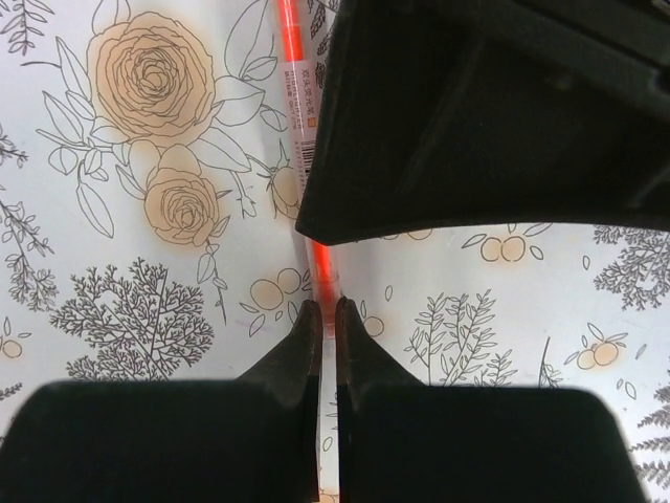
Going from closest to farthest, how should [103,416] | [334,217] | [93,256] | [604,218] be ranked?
[103,416], [604,218], [334,217], [93,256]

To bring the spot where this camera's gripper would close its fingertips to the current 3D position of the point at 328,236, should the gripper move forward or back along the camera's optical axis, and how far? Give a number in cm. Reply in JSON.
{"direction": "back", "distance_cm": 2.5}

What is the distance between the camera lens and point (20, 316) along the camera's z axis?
154 mm

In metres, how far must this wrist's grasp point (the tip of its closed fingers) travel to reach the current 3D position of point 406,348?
0.035

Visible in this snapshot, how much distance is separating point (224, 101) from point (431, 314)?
0.345 feet

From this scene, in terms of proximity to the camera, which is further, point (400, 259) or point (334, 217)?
point (400, 259)

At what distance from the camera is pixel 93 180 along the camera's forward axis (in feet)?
0.459

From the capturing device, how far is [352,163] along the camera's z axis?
101 millimetres

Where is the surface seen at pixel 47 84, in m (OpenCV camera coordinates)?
(-0.093, -0.055, 0.131)

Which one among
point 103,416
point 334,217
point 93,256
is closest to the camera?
point 103,416

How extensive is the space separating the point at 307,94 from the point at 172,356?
0.110 metres

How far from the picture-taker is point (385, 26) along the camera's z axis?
0.248 feet

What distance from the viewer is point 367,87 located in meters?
0.085

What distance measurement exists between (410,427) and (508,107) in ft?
0.215

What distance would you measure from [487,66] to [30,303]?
0.170m

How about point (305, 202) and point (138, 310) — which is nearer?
point (305, 202)

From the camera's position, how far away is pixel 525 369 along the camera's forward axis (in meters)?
0.164

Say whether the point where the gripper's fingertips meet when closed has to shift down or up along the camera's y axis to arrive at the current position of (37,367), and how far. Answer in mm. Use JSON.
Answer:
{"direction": "down", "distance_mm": 25}

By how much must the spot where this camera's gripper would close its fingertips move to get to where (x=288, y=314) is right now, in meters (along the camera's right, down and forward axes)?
(-0.016, 0.003, 0.006)

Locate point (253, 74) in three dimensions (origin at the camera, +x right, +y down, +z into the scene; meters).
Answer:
(-0.026, -0.058, 0.131)

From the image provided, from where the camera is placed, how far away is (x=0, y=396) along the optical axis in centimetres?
16.4

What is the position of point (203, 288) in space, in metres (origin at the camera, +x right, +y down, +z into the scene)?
(-0.049, 0.012, 0.152)

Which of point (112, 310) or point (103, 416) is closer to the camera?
point (103, 416)

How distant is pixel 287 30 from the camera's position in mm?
124

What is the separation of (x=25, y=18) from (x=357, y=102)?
114mm

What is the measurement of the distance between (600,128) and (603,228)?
0.300ft

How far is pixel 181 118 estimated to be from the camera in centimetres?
13.5
